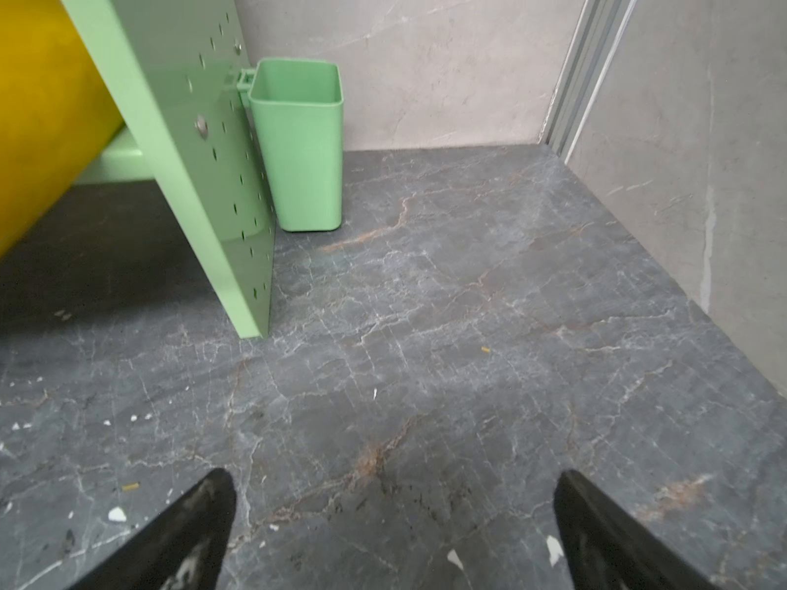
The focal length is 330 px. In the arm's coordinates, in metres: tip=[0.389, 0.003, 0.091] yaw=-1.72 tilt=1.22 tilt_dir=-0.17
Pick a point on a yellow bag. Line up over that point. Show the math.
Yellow bag: pixel (32, 113)
Spot straight below the gripper: (385, 540)
Error right in the picture ≈ -0.111 m
Error up in the picture ≈ 0.078 m
Picture right, in the arm's axes = (cos(yaw), sin(yaw)) = (cos(-1.72), sin(-1.72)) = (-0.149, -0.989)
Picture up, in the arm's axes = (-sin(yaw), cos(yaw)) = (0.989, -0.149)
Move = error right × picture right + error up × picture up = -0.111 × (-0.149, -0.989) + 0.078 × (0.989, -0.149) = (0.094, 0.098) m
Target = tip + move = (0.389, 0.003) + (0.094, 0.098) = (0.483, 0.101) m
Length of the move = √(0.094² + 0.098²) = 0.136 m
Lined up to begin with (within 0.02 m)? 0.136 ≥ 0.02, so no
